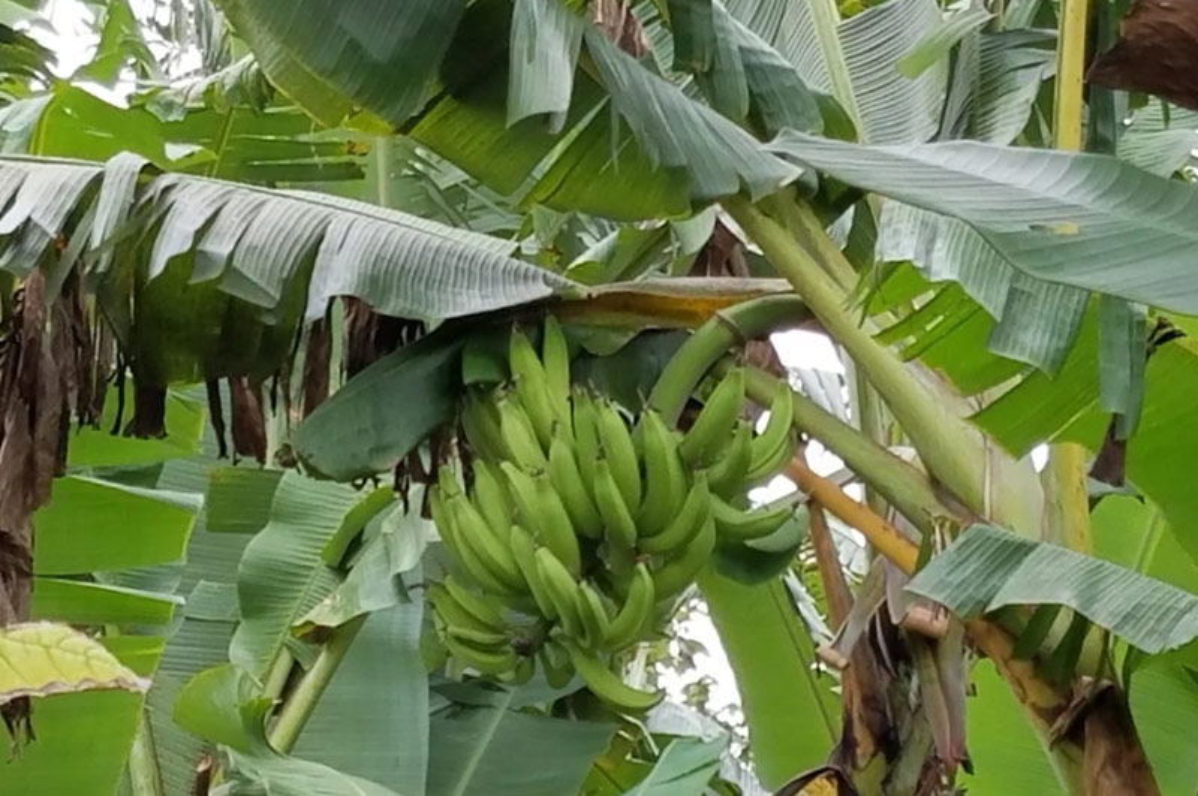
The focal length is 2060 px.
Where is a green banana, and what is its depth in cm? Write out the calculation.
Location: (659, 475)
Opposite edges: (655, 412), (659, 530)
Size in the image = √((659 − 655)² + (530 − 412)²) = 118 px
Actual size ≈ 16.3 cm
Distance = focal length × actual size / size in the image = 2060 × 16.3 / 118 = 284.6 cm
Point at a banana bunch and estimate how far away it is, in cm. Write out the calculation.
Location: (587, 518)
Opposite edges: (441, 638), (788, 389)
Size in the image = √((788 − 441)² + (638 − 389)²) = 427 px
Actual size ≈ 59.5 cm
Distance = focal length × actual size / size in the image = 2060 × 59.5 / 427 = 287.0 cm
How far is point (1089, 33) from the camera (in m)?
3.022
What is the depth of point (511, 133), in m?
3.020
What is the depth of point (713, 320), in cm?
301.0
